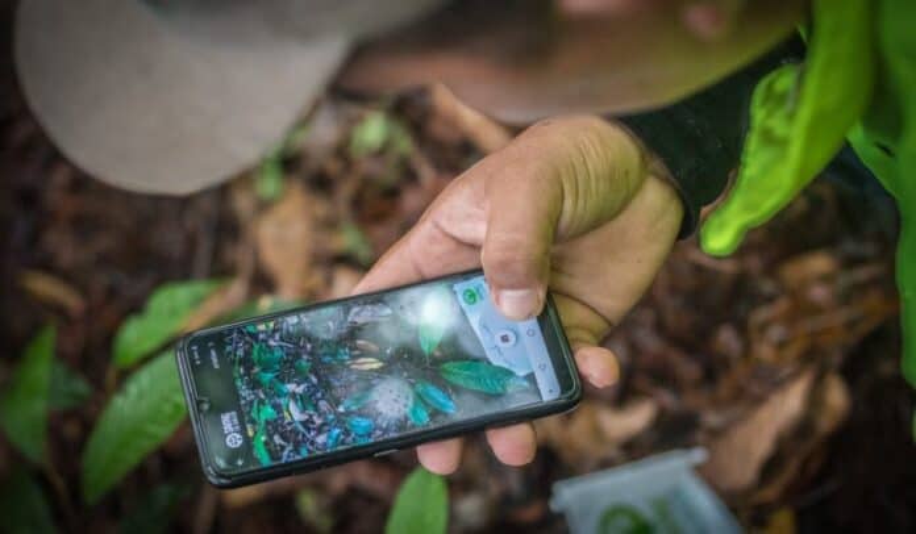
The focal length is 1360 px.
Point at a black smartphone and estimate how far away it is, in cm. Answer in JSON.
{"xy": [366, 378], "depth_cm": 54.3}
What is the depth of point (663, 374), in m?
0.70
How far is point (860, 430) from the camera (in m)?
0.67
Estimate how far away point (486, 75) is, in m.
0.34
